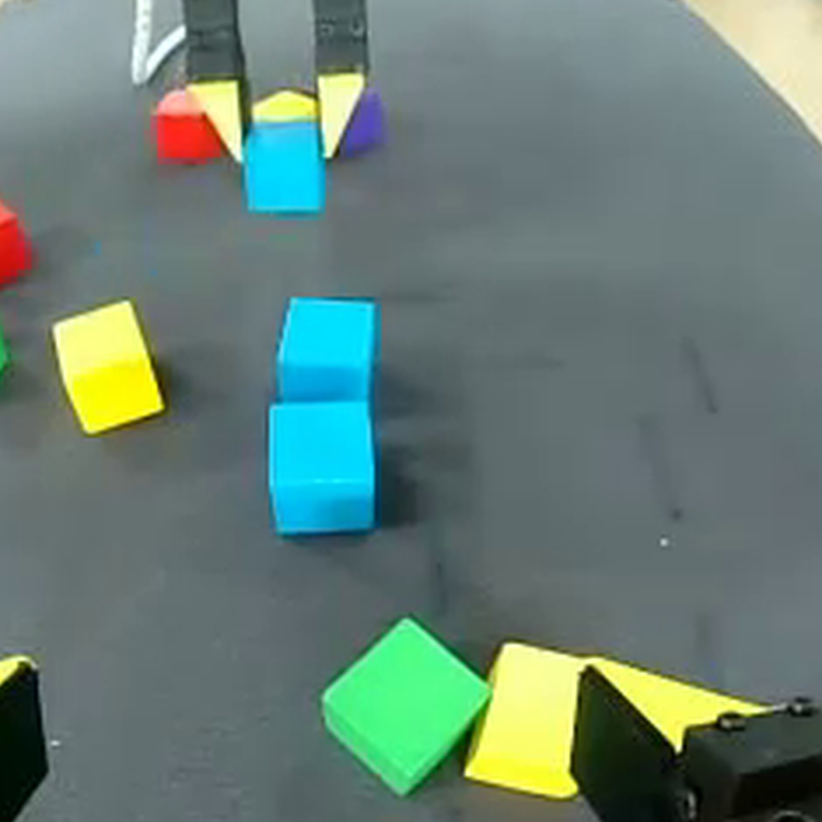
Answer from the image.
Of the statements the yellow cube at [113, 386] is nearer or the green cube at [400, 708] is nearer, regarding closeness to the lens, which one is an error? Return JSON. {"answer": "the yellow cube is nearer"}
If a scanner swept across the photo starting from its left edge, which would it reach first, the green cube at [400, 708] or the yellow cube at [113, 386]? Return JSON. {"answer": "the yellow cube"}
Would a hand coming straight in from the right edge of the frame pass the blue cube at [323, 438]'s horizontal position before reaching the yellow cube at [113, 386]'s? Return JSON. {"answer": "yes"}
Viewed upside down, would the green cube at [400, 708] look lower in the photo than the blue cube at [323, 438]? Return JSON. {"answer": "no"}
